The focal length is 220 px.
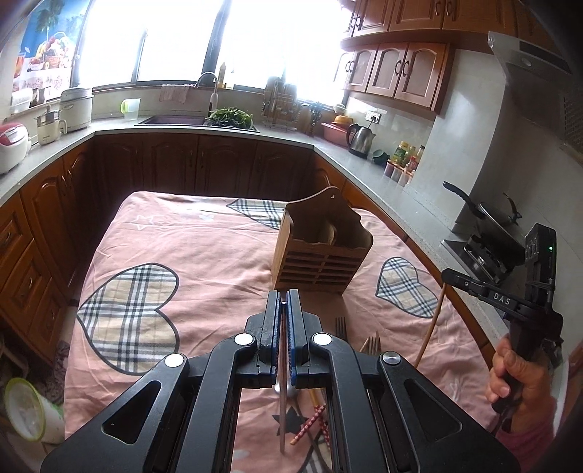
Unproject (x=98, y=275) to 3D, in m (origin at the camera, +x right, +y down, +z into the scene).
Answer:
(-0.331, 0.067, 0.305)

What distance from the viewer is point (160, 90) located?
4.232ft

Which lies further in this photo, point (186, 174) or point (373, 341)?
point (186, 174)

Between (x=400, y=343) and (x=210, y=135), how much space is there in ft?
4.32

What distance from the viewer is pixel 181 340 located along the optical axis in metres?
0.27

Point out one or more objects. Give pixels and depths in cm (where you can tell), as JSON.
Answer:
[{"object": "thin metal utensil handle", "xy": [282, 393]}, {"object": "trash bin", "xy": [26, 411]}, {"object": "patterned chopstick", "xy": [310, 424], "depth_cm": 21.0}, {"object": "pink tablecloth", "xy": [197, 262], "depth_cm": 40.5}, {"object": "wooden utensil holder", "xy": [321, 251], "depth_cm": 35.4}, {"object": "fork", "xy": [341, 326], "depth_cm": 36.3}]

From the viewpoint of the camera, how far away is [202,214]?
0.53 m

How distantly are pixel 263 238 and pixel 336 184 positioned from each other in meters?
0.75

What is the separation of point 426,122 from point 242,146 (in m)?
1.19

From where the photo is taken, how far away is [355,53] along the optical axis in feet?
4.04

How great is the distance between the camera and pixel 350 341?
338 mm

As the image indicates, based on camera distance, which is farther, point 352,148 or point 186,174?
point 352,148

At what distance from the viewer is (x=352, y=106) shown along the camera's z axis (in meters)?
1.81

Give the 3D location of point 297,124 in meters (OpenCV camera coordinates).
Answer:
(0.133, -0.914, 1.641)

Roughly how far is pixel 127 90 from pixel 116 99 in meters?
0.12

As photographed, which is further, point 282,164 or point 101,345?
point 282,164

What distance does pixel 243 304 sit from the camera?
0.36m

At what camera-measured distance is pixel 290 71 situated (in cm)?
162.6
